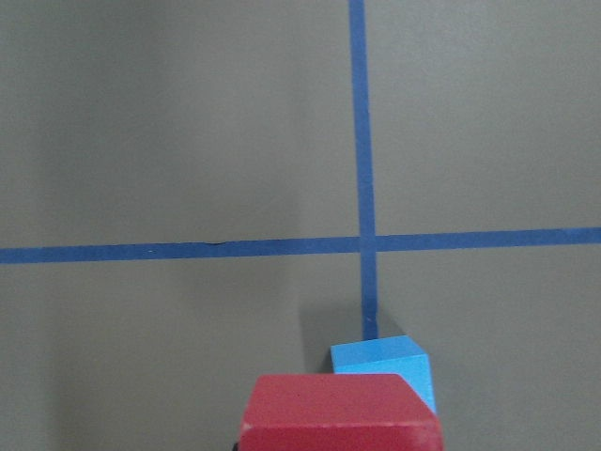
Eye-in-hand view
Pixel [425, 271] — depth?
26.7 centimeters
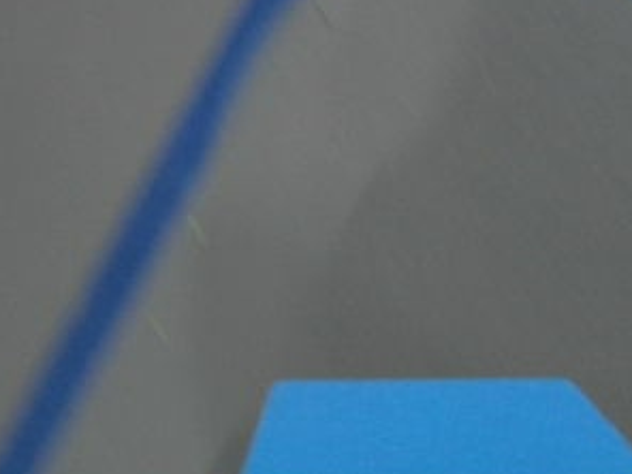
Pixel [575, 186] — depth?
19.2 centimeters
